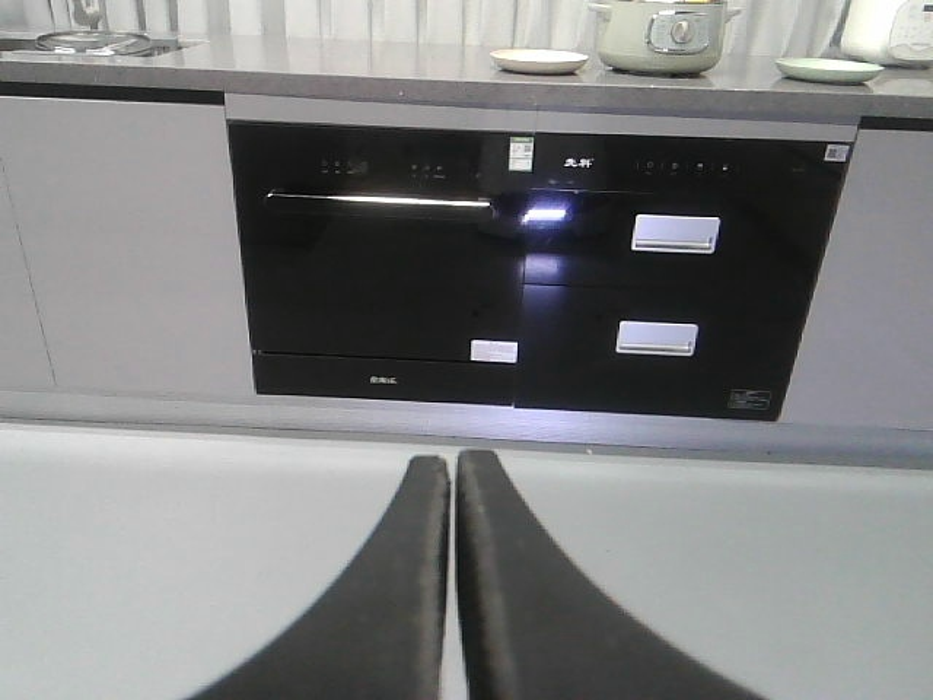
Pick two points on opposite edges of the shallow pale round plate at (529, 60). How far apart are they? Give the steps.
Physical size ≈ 17.2 cm
Endpoints: (493, 59), (583, 63)
Size in the image = √((583 - 493)² + (63 - 59)²) = 90 px
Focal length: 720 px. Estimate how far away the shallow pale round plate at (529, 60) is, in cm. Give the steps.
Distance = focal length × physical size / size in the image = 720 × 17.2 / 90 = 137.6 cm
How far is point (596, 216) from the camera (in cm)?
141.6
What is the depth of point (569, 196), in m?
1.40
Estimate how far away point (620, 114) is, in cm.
132.7
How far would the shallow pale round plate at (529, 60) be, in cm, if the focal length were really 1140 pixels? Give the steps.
Distance = focal length × physical size / size in the image = 1140 × 17.2 / 90 = 217.9 cm
